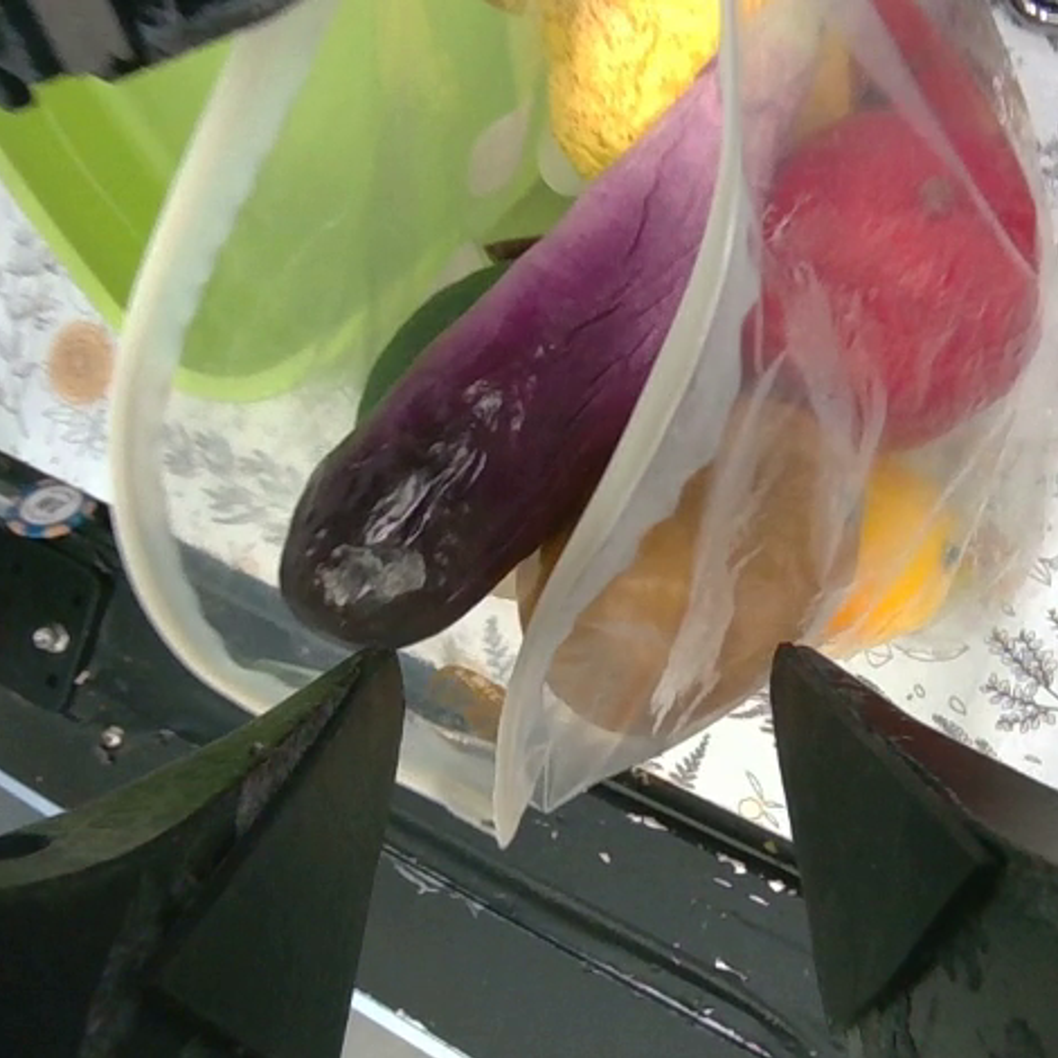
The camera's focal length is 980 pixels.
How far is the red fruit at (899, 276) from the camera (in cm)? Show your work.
Physical span ≈ 6.0 cm
Edges: (899, 115), (899, 444)
Span in the image = 444 - 115 = 329 px
Depth = focal length × physical span / span in the image = 980 × 6.0 / 329 = 17.9 cm
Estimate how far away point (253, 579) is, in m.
0.424
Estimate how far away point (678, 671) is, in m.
0.172
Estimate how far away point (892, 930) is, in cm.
8.7
